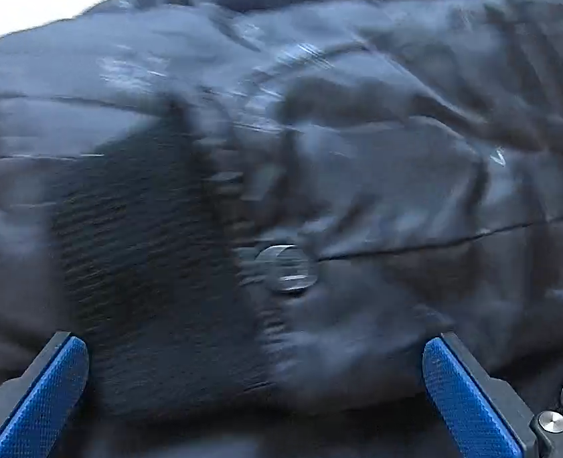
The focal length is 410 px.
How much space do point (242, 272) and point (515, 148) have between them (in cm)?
10.4

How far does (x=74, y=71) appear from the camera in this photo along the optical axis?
14.9 centimetres

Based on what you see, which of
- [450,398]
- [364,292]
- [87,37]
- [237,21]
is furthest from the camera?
[237,21]

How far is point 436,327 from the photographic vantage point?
114 mm

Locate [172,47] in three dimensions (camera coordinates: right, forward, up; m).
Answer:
(-0.048, 0.167, 0.081)

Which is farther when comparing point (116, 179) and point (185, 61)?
point (185, 61)

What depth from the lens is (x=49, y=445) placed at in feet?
0.255

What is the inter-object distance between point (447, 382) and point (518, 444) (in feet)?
0.108

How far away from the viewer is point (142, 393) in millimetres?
105

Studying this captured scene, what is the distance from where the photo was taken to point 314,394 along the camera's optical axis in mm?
108

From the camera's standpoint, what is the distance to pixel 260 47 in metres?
0.161

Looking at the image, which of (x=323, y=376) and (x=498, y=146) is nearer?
(x=323, y=376)

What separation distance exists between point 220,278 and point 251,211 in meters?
0.021

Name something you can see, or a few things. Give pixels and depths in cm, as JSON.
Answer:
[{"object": "black jacket", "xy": [399, 167], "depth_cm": 12.5}]

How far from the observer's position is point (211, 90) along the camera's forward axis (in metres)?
0.131

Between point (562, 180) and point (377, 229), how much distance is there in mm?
77

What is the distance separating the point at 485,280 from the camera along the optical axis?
117mm

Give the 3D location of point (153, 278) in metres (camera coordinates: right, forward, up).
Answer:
(-0.036, 0.112, -0.014)
